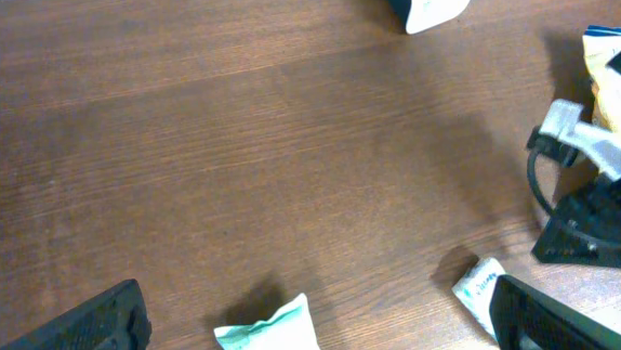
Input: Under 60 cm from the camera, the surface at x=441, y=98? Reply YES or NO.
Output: YES
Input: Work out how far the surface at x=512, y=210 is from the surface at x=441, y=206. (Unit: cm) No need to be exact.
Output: 8 cm
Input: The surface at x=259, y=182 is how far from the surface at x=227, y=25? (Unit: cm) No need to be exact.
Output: 19 cm
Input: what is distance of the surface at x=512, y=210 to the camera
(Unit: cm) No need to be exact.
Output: 36 cm
